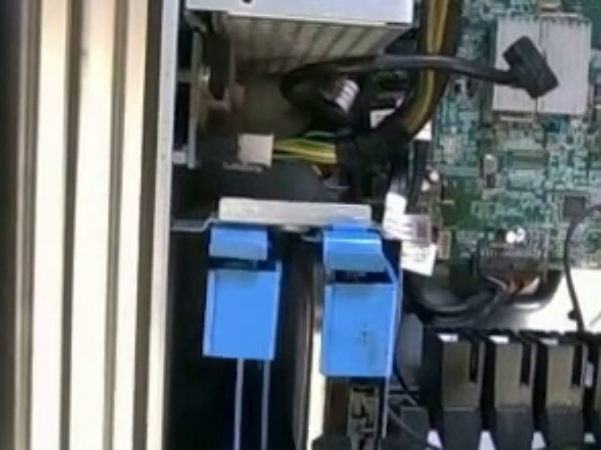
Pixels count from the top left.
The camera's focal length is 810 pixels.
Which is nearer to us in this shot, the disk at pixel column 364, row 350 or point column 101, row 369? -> the disk at pixel column 364, row 350
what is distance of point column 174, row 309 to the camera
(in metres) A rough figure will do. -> ~0.24 metres
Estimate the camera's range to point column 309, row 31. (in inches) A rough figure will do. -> ~9 inches
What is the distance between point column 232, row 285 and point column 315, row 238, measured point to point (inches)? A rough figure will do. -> ~1 inch
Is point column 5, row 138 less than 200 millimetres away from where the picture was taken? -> nope
